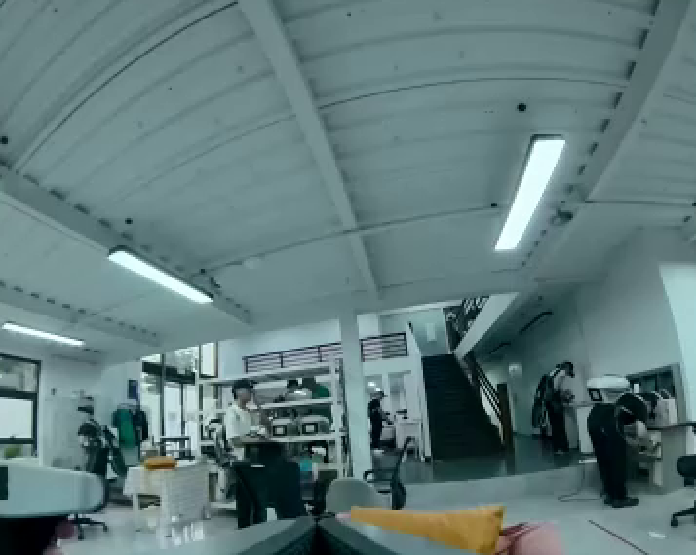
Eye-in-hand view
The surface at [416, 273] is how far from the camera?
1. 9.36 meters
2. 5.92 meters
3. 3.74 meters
3.
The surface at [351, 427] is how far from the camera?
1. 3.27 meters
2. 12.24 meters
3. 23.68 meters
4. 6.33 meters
1.
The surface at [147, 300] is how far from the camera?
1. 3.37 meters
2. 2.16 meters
1.
